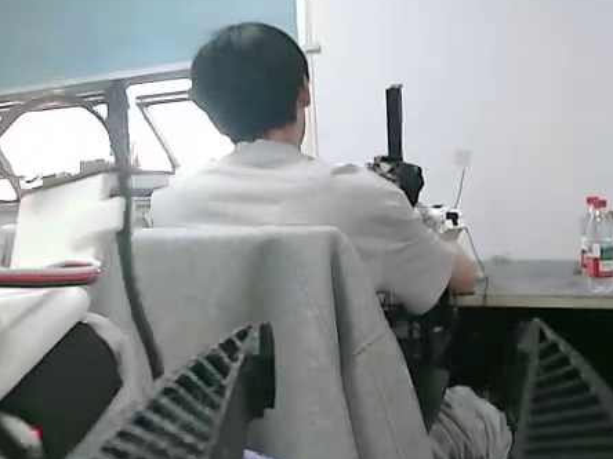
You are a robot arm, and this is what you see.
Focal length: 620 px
From the camera's point of view, is the point at (160, 36) more than 16 ft away? Answer: No.
Let me know the depth of the point at (558, 115). (Unit: feet) Answer: 5.7 ft.
Does the point at (260, 168) or the point at (594, 105) sit farther from the camera? Answer: The point at (594, 105).
